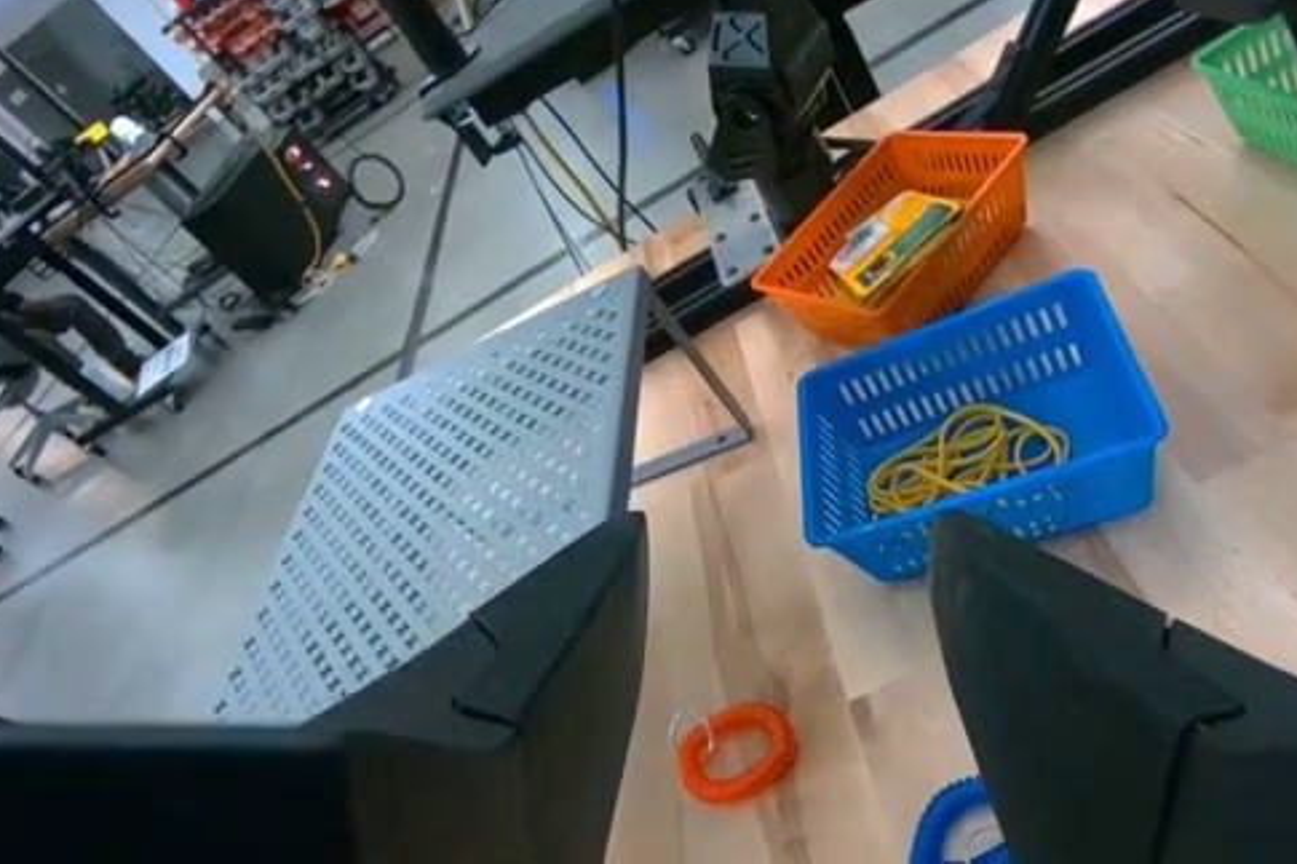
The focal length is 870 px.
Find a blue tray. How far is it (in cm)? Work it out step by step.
Location: (1030, 496)
Opposite edges: (799, 507), (1146, 373)
Size in the image = √((1146 - 799)² + (507 - 373)²) = 372 px
True size ≈ 15.5 cm
Distance from the camera = focal length × true size / size in the image = 870 × 15.5 / 372 = 36.2 cm
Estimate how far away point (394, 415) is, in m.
0.49
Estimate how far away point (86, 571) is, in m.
3.24
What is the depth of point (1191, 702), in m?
0.06
